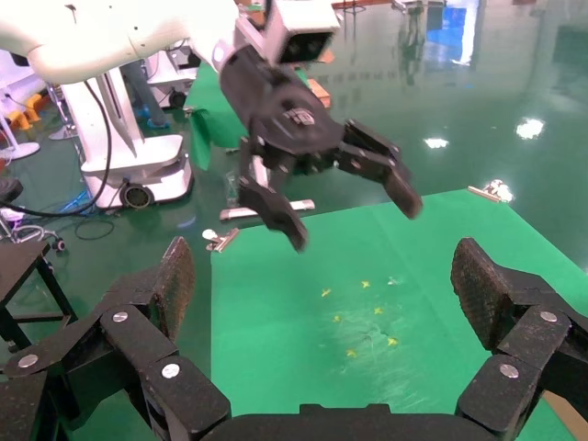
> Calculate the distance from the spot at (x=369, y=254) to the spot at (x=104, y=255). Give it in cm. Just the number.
173.4
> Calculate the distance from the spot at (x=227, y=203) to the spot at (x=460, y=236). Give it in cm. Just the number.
182.4
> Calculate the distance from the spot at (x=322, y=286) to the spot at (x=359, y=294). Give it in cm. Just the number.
6.2
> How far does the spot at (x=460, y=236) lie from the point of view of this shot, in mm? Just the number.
748
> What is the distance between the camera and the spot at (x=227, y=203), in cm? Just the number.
242.1
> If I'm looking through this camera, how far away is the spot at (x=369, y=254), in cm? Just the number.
72.0
